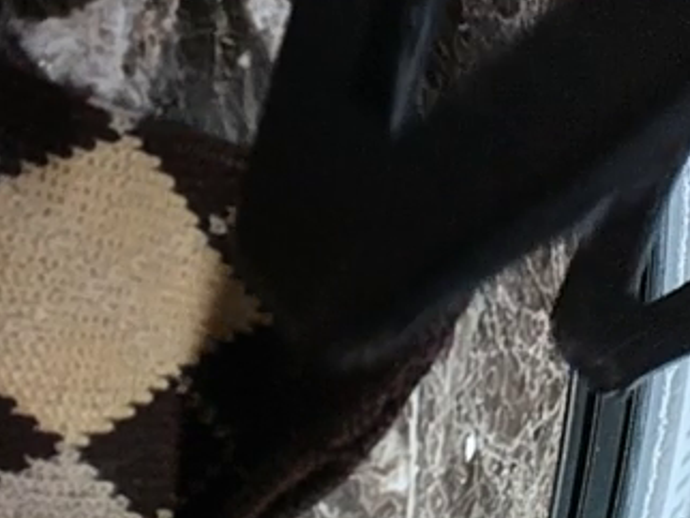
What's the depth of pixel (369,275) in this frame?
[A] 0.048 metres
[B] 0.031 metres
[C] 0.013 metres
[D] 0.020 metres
A
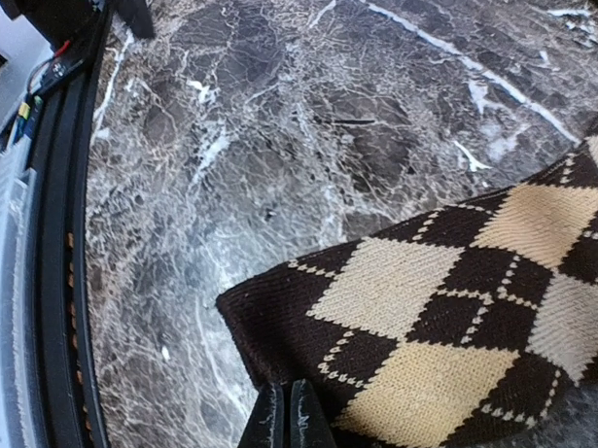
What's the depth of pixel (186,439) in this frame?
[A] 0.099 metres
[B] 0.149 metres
A
